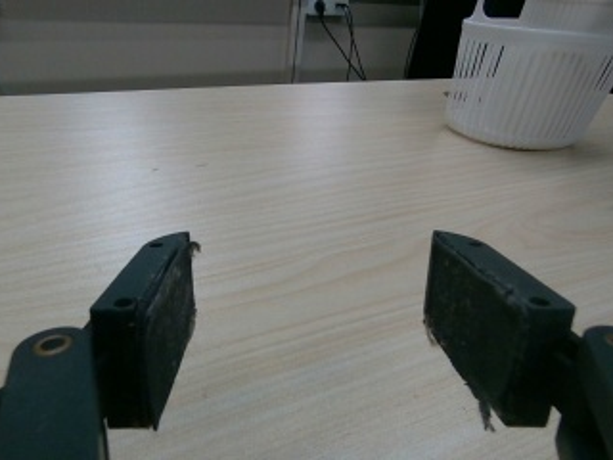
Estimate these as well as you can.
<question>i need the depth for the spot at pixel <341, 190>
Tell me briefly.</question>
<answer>Maybe 28.6 cm.</answer>
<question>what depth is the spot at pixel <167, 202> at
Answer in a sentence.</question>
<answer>That's 24.8 cm.</answer>
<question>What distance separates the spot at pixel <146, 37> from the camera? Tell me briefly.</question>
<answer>Approximately 137.9 cm.</answer>
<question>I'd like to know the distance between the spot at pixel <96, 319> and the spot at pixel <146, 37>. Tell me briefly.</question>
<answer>About 156.2 cm.</answer>
